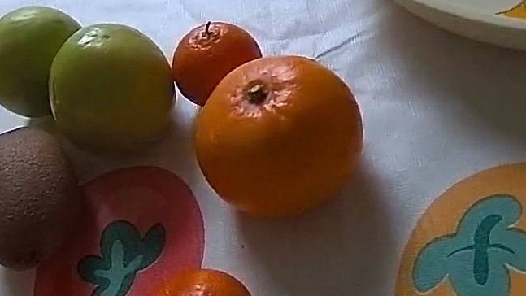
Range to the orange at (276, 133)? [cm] 19.1 cm
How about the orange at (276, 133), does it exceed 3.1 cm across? yes
